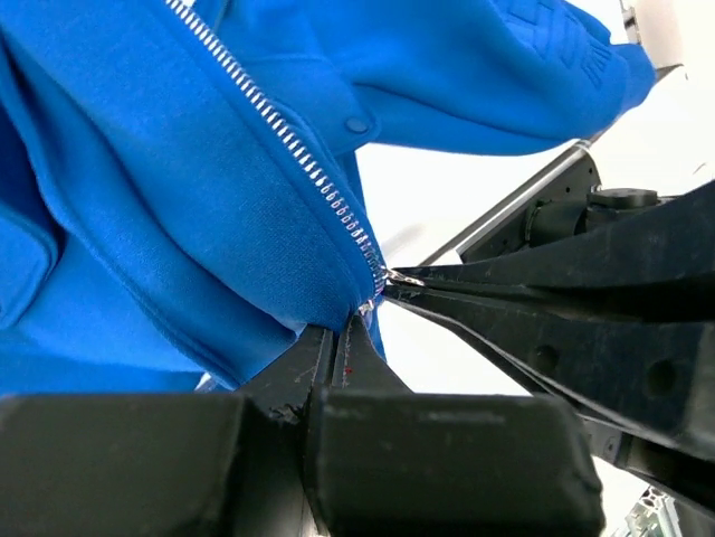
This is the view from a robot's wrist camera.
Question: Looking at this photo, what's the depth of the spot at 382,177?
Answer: approx. 0.367 metres

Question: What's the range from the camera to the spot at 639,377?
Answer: approx. 0.089 metres

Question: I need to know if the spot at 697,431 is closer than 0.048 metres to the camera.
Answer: no

